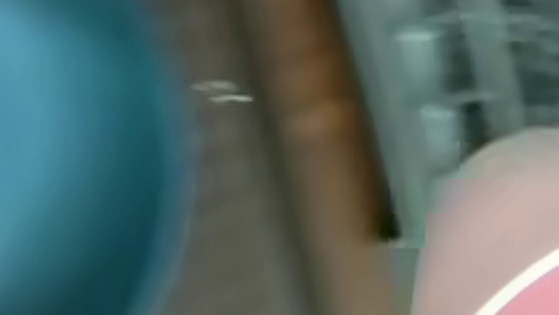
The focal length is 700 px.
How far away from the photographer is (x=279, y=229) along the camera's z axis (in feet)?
1.175

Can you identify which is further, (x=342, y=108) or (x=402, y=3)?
(x=342, y=108)

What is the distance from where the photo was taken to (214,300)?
1.082ft

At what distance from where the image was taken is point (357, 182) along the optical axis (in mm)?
397

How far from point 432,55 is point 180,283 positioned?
0.529ft

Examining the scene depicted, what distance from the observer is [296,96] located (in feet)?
1.221

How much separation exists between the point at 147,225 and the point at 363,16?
163 millimetres

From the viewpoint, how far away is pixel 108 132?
0.269 metres

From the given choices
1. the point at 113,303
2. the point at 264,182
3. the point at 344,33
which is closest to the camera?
the point at 113,303

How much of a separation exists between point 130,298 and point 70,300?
0.025 meters

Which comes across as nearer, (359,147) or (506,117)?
(506,117)

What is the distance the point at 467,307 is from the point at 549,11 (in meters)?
0.517

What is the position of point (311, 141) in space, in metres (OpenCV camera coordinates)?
(0.019, -0.009, 0.377)

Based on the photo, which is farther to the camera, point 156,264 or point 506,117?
point 506,117

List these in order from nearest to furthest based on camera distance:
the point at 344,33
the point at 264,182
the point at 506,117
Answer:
the point at 506,117 < the point at 264,182 < the point at 344,33

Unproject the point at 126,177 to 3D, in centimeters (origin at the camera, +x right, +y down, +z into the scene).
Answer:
(-5.4, 0.7, 26.6)

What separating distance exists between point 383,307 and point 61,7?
24.1 centimetres

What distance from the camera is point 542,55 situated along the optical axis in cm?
52.3

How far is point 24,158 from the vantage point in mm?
276

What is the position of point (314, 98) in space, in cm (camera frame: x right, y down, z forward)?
(2.0, -3.2, 38.0)

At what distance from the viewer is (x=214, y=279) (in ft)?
1.085

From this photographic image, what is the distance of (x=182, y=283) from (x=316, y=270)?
0.269 ft

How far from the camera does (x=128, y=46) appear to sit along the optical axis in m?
0.258
